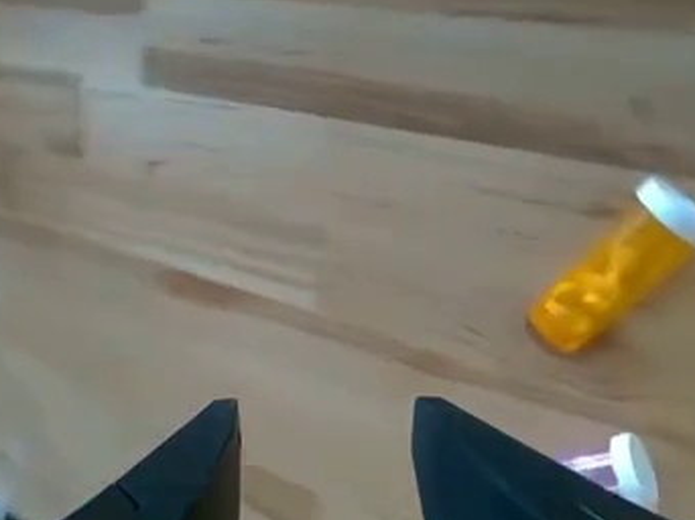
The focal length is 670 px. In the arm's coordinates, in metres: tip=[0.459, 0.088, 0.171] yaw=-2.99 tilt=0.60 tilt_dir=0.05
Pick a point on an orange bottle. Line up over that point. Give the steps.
Orange bottle: pixel (622, 269)
Going straight down, the gripper lands at: (568, 247)
Offset right in the image ≈ 0.021 m
Offset up in the image ≈ -0.003 m
Image right, in the arm's axes = (cos(yaw), sin(yaw)) = (cos(-2.99), sin(-2.99)) = (-0.989, -0.151)
Image up, in the arm's axes = (-sin(yaw), cos(yaw)) = (0.151, -0.989)
Move = offset right · image right + offset up · image up = 0.021 · (-0.989, -0.151) + (-0.003) · (0.151, -0.989) = (-0.021, 0.000) m
Goal = tip + move = (0.459, 0.088) + (-0.021, 0.000) = (0.438, 0.088) m
Length of the move = √((-0.021)² + 0.000²) = 0.021 m
Lined up already (within 0.02 m)? 0.021 ≥ 0.02, so no
